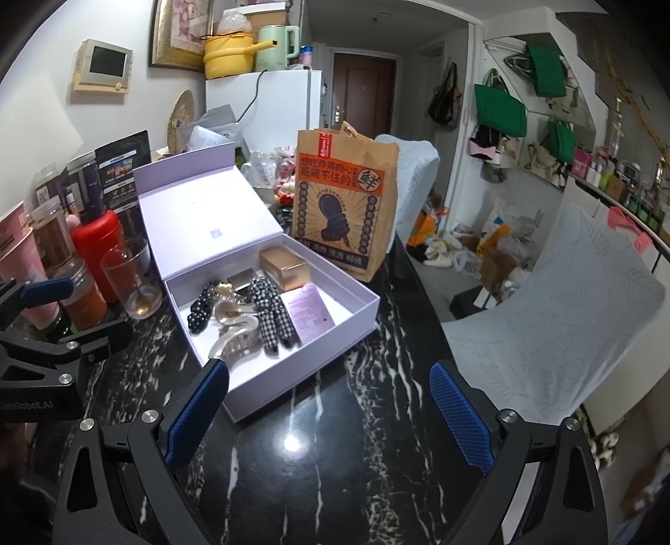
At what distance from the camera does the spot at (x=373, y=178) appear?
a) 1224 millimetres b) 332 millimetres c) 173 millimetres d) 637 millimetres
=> b) 332 millimetres
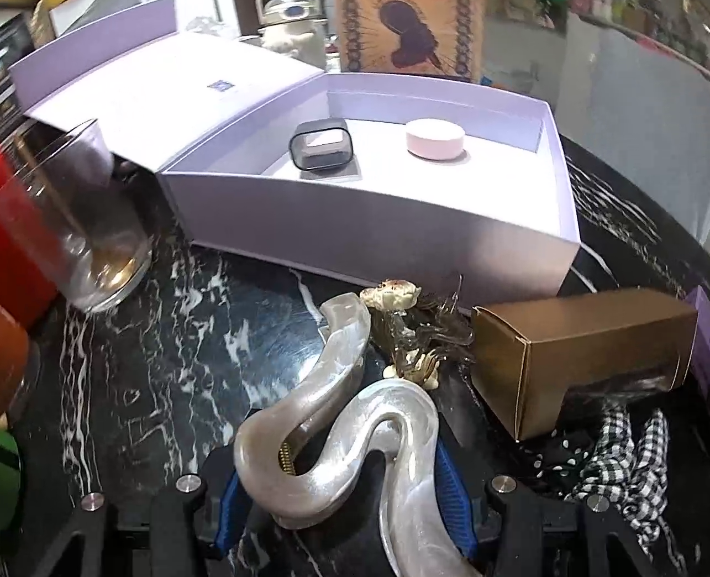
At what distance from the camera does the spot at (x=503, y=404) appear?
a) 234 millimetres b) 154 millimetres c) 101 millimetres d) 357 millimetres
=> c) 101 millimetres
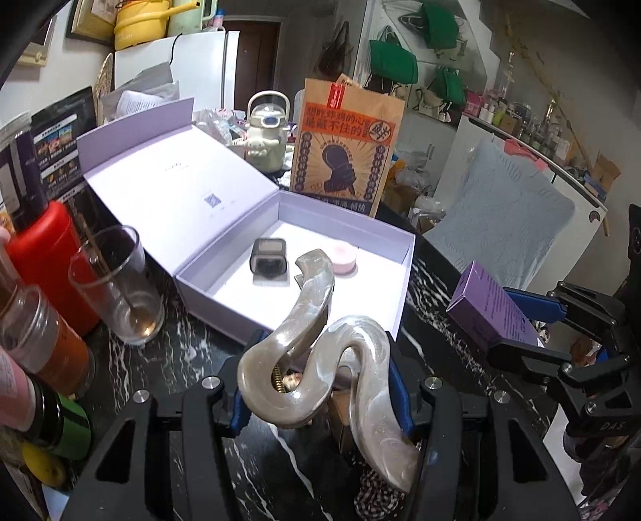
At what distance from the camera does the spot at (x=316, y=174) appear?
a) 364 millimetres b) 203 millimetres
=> a) 364 millimetres
